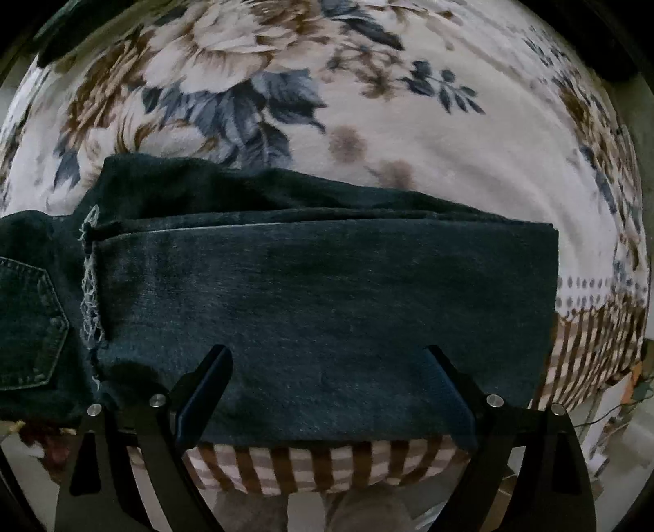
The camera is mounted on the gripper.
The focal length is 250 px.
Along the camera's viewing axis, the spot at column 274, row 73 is 0.15 meters out.
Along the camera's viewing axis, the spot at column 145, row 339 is 0.12 meters out.
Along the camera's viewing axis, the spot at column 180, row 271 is 0.12 meters out.
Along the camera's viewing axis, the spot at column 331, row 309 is 0.12 meters out.
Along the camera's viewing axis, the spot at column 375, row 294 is 0.12 meters out.
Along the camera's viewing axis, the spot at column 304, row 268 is 0.12 meters out.
